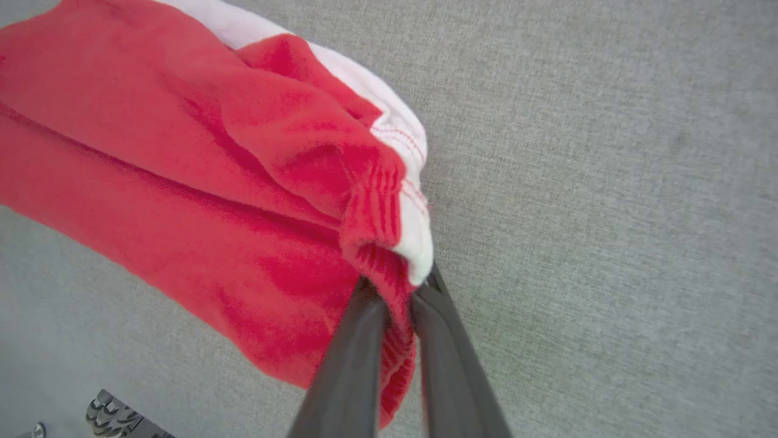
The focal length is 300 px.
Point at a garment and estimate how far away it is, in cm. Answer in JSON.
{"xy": [211, 149], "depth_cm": 14.9}
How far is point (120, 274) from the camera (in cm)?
18.0
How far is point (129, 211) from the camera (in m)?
0.16
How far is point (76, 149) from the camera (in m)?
0.18
